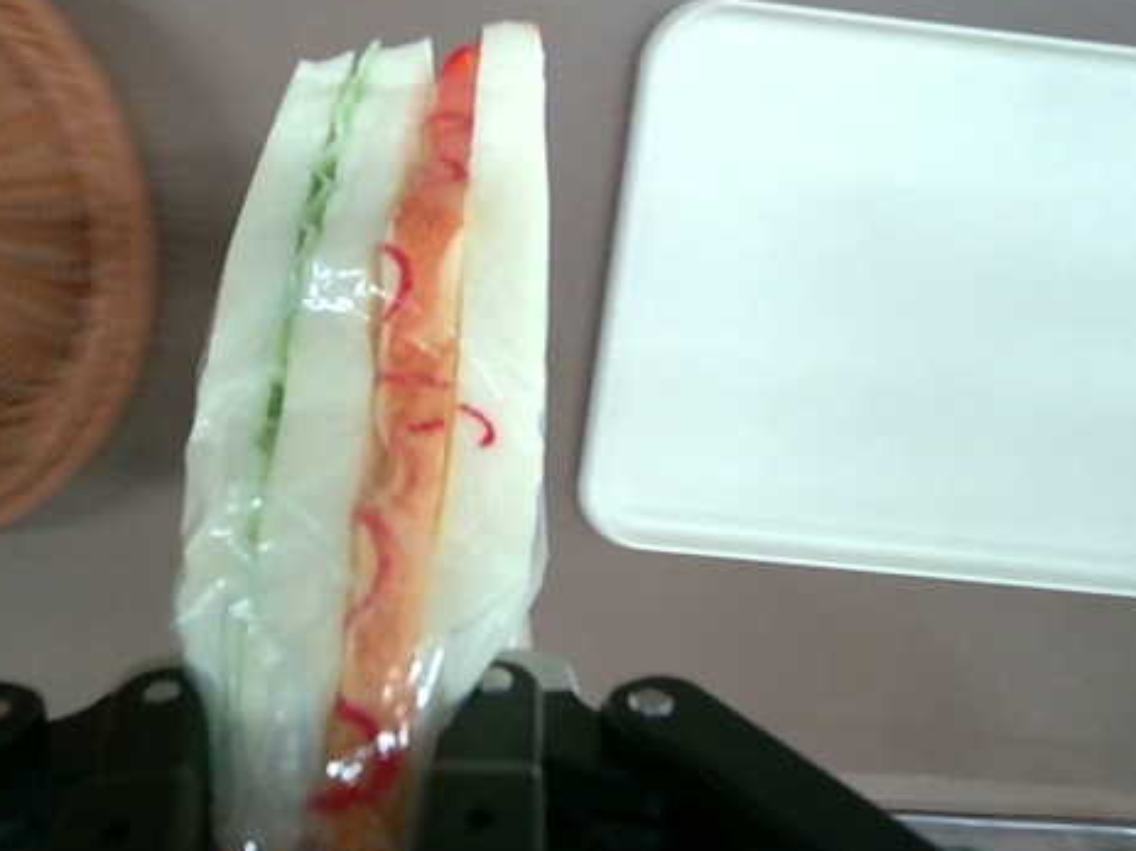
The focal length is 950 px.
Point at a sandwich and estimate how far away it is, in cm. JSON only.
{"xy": [386, 427], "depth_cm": 11.9}
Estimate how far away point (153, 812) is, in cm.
8.4
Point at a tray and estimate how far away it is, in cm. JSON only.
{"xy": [950, 305], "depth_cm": 44.8}
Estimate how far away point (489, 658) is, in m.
0.112
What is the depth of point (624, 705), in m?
0.110
